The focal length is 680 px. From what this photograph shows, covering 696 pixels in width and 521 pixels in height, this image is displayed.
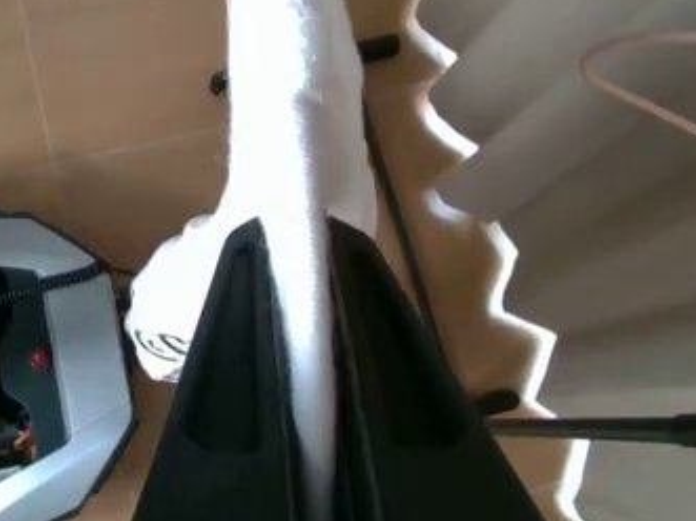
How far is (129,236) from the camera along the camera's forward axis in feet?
4.04

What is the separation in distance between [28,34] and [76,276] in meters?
0.61

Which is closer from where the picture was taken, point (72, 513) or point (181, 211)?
point (72, 513)

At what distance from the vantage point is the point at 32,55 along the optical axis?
125.6 cm

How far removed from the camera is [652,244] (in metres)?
0.99

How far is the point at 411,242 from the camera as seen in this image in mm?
1312

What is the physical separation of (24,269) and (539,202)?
861 millimetres

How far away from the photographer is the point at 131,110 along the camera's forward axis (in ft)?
4.20

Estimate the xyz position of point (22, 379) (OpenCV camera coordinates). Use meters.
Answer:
(-0.488, 0.179, 0.947)

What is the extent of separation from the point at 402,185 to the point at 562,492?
2.102 ft

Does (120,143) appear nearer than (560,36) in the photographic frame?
No

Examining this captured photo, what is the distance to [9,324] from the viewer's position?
95.6 centimetres

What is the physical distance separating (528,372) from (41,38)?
1.15 metres

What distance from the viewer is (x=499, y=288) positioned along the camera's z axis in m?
1.33

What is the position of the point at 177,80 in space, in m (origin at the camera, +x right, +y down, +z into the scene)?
(-0.341, -0.359, 1.312)

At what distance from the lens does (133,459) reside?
1152 millimetres

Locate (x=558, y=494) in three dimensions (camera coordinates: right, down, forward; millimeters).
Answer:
(381, 433, 1301)

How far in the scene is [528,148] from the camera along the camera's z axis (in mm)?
1126

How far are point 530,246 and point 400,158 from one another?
0.969 feet

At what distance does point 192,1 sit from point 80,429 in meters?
0.89
